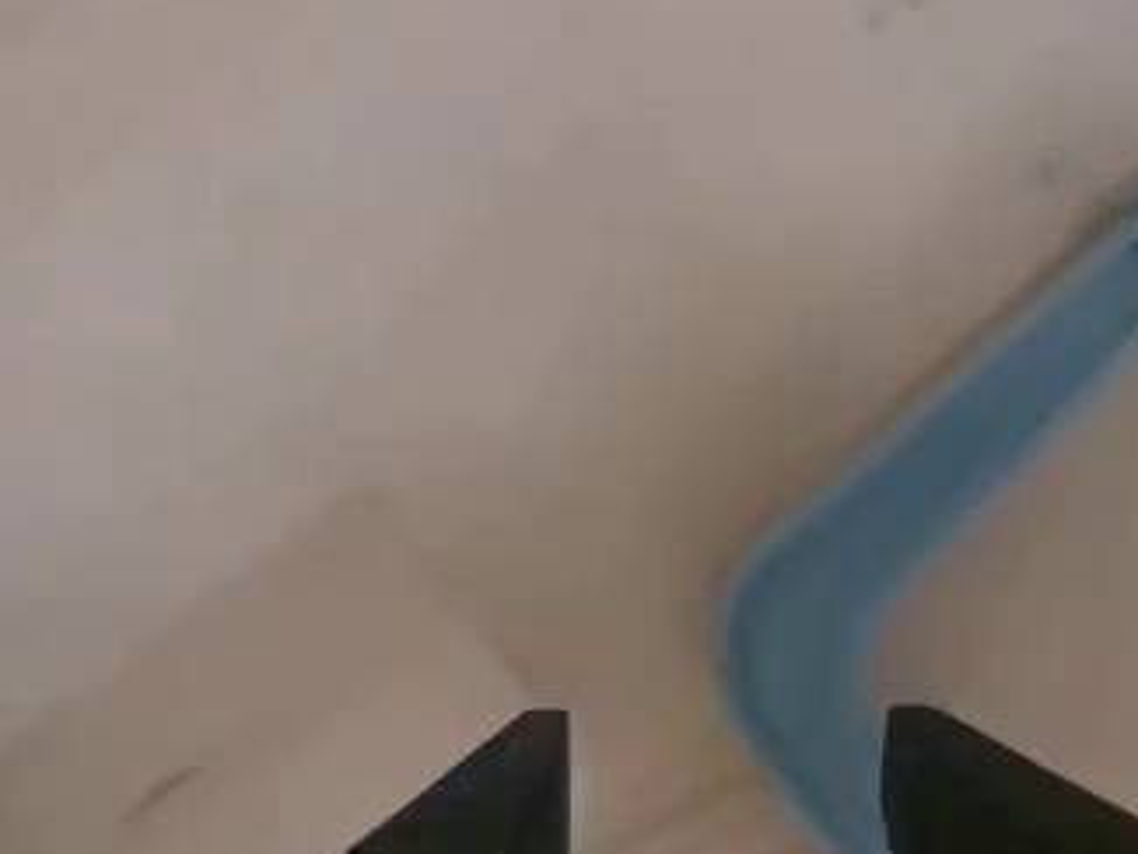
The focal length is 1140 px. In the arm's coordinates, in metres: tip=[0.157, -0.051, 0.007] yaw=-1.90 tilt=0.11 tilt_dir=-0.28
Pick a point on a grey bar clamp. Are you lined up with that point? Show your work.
Grey bar clamp: pixel (884, 530)
Spot straight below the gripper: (716, 690)
Offset right in the picture ≈ 0.018 m
Offset up in the picture ≈ 0.019 m
Picture right, in the arm's axes = (cos(yaw), sin(yaw)) = (cos(-1.90), sin(-1.90)) = (-0.323, -0.946)
Picture up, in the arm's axes = (-sin(yaw), cos(yaw)) = (0.946, -0.323)
Move = offset right × picture right + offset up × picture up = 0.018 × (-0.323, -0.946) + 0.019 × (0.946, -0.323) = (0.012, -0.023) m
Goal = tip + move = (0.157, -0.051) + (0.012, -0.023) = (0.169, -0.074) m
Distance to move = √(0.012² + (-0.023)²) = 0.026 m
Lined up (within 0.02 m)? 0.026 ≥ 0.02, so no
